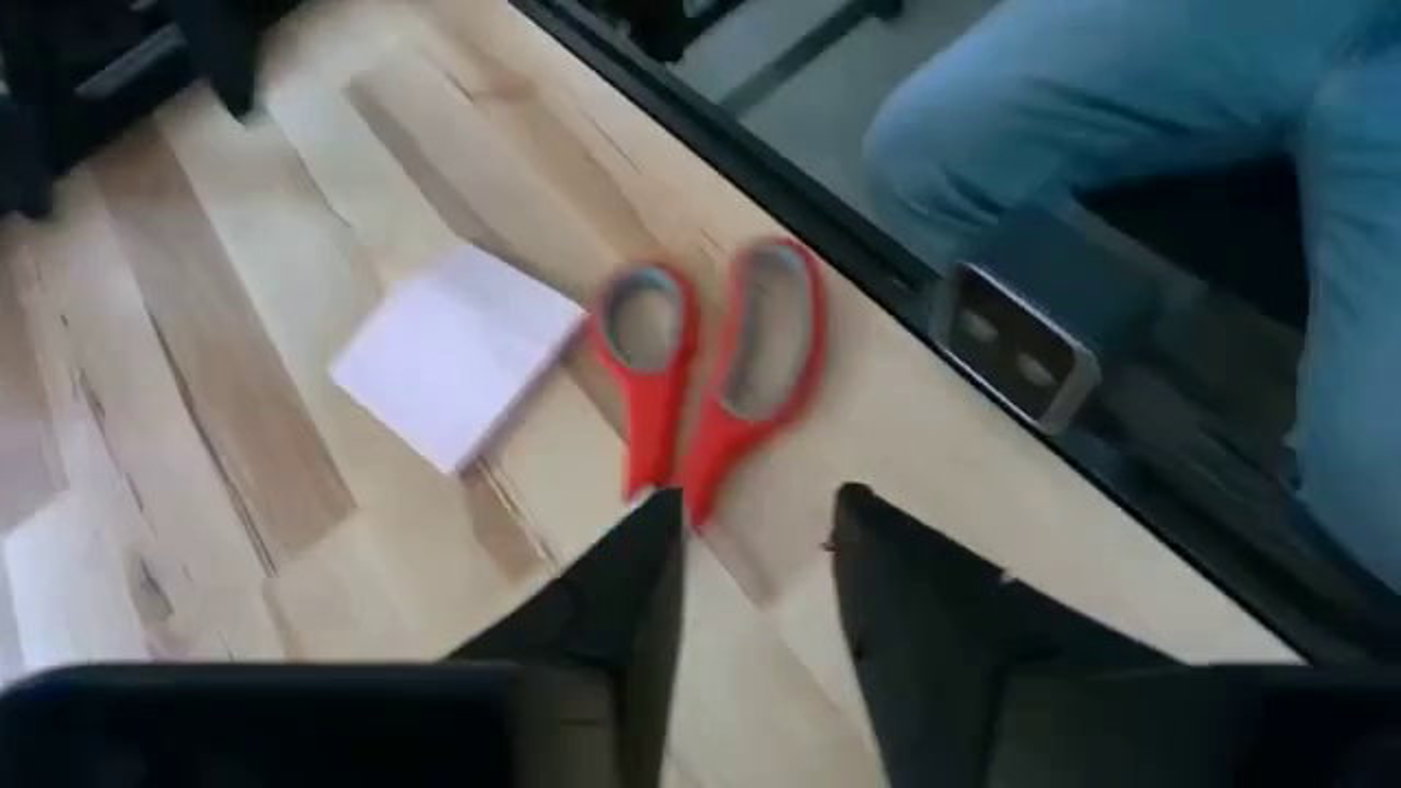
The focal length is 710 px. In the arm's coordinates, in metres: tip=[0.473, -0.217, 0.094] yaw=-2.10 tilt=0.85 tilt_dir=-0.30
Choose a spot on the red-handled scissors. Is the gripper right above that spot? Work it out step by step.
Red-handled scissors: pixel (736, 425)
Going straight down, the gripper lands at: (838, 634)
Error right in the image ≈ -0.026 m
Error up in the image ≈ 0.065 m
Image right, in the arm's axes = (cos(yaw), sin(yaw)) = (cos(-2.10), sin(-2.10)) = (-0.505, -0.863)
Image up, in the arm's axes = (-sin(yaw), cos(yaw)) = (0.863, -0.505)
Move = error right × image right + error up × image up = -0.026 × (-0.505, -0.863) + 0.065 × (0.863, -0.505) = (0.069, -0.010) m
New position = tip + move = (0.473, -0.217) + (0.069, -0.010) = (0.542, -0.227) m
Length of the move = √(0.069² + (-0.010)²) = 0.070 m
Lined up (within 0.02 m)? 0.070 ≥ 0.02, so no
